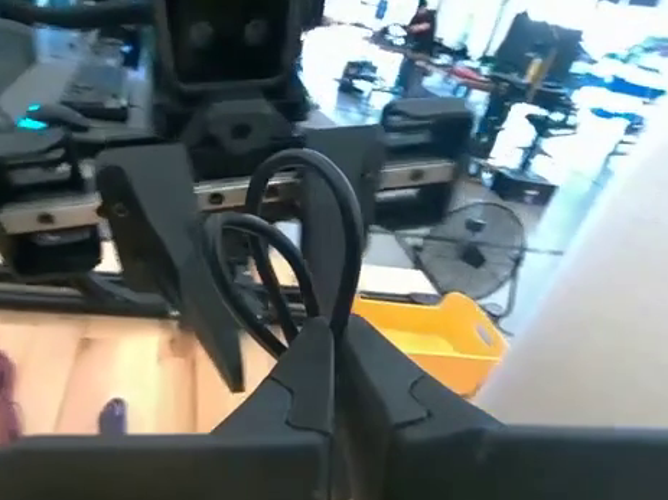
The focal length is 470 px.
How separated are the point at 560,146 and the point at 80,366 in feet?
16.830

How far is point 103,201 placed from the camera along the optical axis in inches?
6.03

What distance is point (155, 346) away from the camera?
0.549 meters

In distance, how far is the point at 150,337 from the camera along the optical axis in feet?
1.832

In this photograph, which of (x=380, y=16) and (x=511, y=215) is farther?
(x=380, y=16)

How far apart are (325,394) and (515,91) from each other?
15.676 ft

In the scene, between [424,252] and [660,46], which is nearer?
[424,252]

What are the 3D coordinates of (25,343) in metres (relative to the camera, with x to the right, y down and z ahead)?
(-0.352, 0.107, 0.493)

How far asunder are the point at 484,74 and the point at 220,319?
478.7 cm

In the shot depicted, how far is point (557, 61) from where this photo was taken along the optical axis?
419.4 cm

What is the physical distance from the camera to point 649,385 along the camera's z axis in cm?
15.4

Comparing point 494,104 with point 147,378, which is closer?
point 147,378

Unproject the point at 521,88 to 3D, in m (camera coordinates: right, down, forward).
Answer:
(1.644, -1.432, 4.304)

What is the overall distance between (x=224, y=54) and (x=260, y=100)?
22 mm

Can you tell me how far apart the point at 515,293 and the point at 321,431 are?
2988mm

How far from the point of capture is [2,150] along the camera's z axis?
15.2 cm

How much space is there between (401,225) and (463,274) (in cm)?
230.7

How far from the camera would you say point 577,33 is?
4094 millimetres

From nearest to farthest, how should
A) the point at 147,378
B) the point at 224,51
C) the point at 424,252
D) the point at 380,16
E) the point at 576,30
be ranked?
1. the point at 224,51
2. the point at 147,378
3. the point at 424,252
4. the point at 576,30
5. the point at 380,16

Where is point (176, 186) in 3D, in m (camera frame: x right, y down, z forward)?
(-0.052, -0.021, 0.147)

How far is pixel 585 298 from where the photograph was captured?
181mm

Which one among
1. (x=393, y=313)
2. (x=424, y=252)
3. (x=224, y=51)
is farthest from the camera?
(x=424, y=252)

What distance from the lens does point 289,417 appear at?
61 mm
